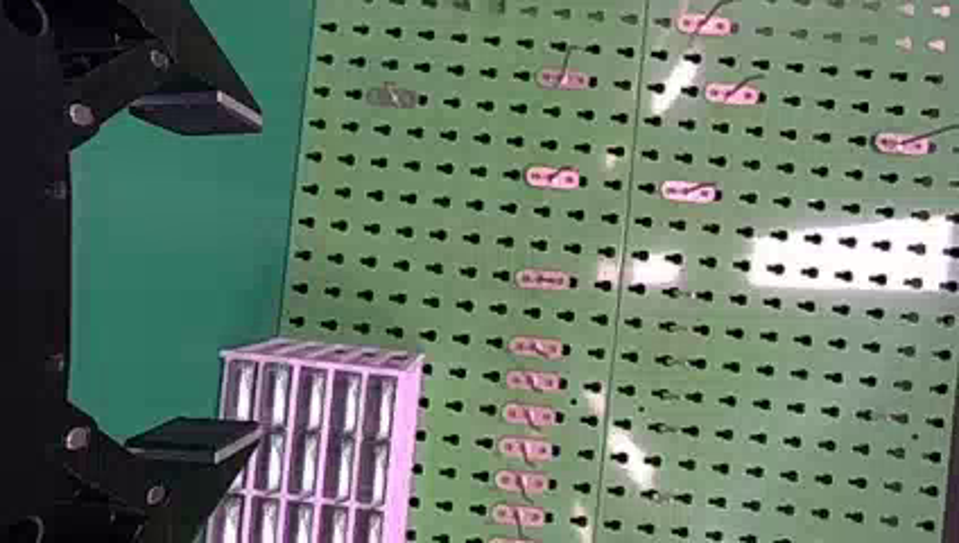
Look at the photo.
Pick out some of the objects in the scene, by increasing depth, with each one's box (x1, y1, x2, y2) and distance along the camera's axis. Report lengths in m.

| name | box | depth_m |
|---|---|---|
| pink pegboard hook | [875, 133, 934, 156] | 0.702 |
| pink pegboard hook | [706, 75, 762, 106] | 0.708 |
| green metal pegboard | [283, 0, 957, 543] | 0.710 |
| pink pegboard hook | [660, 181, 719, 204] | 0.711 |
| pink pegboard hook | [676, 14, 737, 36] | 0.712 |
| pink pegboard hook | [498, 437, 554, 464] | 0.712 |
| pink pegboard hook | [495, 471, 550, 495] | 0.713 |
| pink pegboard hook | [502, 403, 559, 428] | 0.714 |
| pink pegboard hook | [493, 505, 545, 527] | 0.715 |
| pink pegboard hook | [507, 371, 561, 394] | 0.715 |
| pink pegboard hook | [509, 337, 563, 360] | 0.715 |
| pink pegboard hook | [525, 165, 581, 190] | 0.715 |
| pink pegboard hook | [538, 45, 590, 90] | 0.717 |
| pink pegboard hook | [516, 269, 572, 292] | 0.720 |

